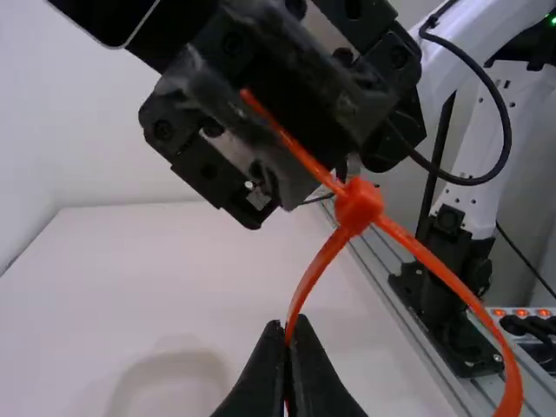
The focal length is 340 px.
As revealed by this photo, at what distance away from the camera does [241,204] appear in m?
0.15

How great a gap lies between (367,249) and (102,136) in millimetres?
684

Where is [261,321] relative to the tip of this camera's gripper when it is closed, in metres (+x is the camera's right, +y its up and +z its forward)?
(-0.039, -0.138, 0.441)

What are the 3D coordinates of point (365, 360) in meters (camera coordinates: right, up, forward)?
(0.111, -0.207, 0.471)

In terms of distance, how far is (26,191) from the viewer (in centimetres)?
75.2

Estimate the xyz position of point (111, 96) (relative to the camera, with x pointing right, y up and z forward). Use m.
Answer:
(-0.409, 0.270, 0.791)

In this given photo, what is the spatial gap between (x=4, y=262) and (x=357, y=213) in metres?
0.82

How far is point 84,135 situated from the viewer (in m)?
0.82

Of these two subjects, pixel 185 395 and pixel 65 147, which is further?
pixel 65 147

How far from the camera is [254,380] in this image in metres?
0.06

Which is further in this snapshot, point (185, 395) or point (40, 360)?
point (40, 360)

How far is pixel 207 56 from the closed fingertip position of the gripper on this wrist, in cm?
9.7

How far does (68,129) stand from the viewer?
2.638 feet

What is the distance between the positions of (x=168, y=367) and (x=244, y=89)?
409mm

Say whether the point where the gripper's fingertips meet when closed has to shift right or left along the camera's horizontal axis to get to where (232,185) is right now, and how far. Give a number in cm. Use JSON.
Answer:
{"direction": "left", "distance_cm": 2.4}

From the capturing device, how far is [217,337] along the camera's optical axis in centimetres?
50.3

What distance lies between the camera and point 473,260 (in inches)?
16.15

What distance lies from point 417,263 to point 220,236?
1.391 feet

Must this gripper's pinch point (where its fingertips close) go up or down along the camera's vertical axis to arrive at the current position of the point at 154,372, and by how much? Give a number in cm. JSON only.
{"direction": "down", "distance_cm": 16.6}

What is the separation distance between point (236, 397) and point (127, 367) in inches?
16.72

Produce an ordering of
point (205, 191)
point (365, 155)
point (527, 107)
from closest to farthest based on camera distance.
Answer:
point (205, 191)
point (365, 155)
point (527, 107)

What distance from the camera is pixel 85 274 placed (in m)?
0.63

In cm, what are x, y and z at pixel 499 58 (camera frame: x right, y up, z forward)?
(22.7, 16.3, 35.7)

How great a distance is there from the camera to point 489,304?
1371mm

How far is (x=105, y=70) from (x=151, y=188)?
303 mm

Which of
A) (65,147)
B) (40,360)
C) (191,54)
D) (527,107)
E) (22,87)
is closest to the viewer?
(191,54)

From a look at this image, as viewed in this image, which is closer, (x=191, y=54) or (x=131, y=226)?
(x=191, y=54)
